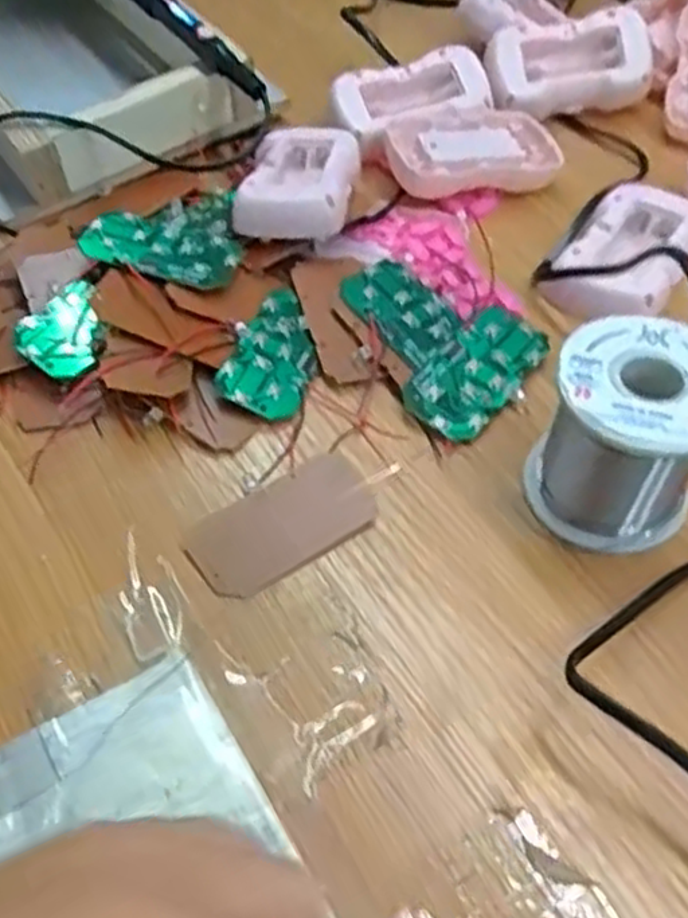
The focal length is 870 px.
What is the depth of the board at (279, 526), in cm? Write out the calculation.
Endpoints: (196, 572), (364, 478)
True size ≈ 7.6 cm
Apparent size = √((364 - 196)² + (572 - 478)²) = 193 px
Depth = focal length × true size / apparent size = 870 × 7.6 / 193 = 34.3 cm
